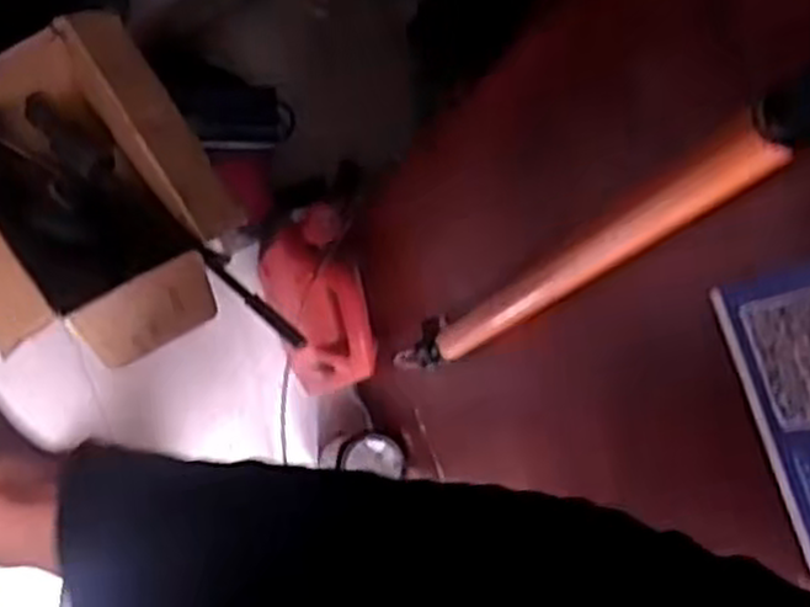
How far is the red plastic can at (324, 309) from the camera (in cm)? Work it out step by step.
Endpoints: (292, 214), (341, 390)
Physical size ≈ 26.7 cm
Size in pixels = √((341 − 292)² + (390 − 214)²) = 183 px
Focal length ≈ 950 px
Depth = focal length × physical size ÷ size in pixels = 950 × 26.7 ÷ 183 = 138.6 cm
